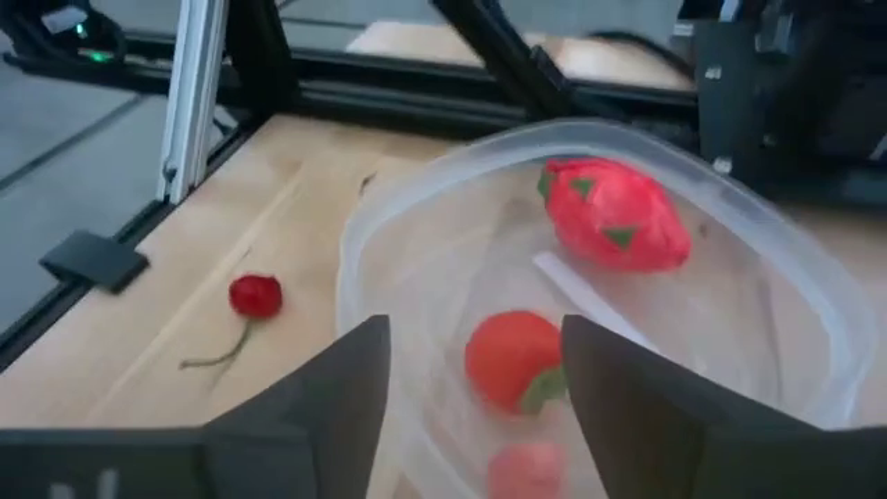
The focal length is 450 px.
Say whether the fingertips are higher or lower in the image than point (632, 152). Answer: lower
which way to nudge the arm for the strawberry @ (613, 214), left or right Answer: right
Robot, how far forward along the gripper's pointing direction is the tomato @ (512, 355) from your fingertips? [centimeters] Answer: 4.6 cm
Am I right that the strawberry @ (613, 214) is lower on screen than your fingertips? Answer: no
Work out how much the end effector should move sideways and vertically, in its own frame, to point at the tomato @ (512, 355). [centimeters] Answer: right: 1.6 cm; down: 3.8 cm
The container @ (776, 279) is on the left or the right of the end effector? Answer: right
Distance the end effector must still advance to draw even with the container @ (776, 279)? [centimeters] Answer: 11.0 cm
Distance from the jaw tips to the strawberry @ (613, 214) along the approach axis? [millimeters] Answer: 95 mm
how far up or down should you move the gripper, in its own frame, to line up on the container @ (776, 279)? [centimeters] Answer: down: 3.6 cm
